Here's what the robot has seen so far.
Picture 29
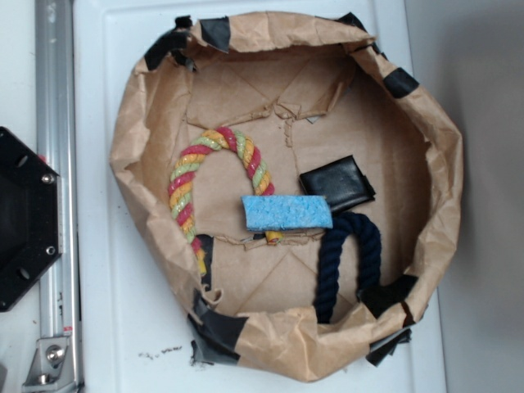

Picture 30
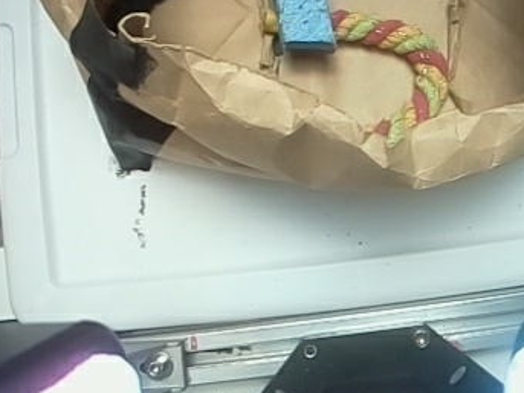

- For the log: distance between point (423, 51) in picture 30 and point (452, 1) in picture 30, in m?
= 0.036
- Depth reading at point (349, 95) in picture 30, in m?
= 0.283
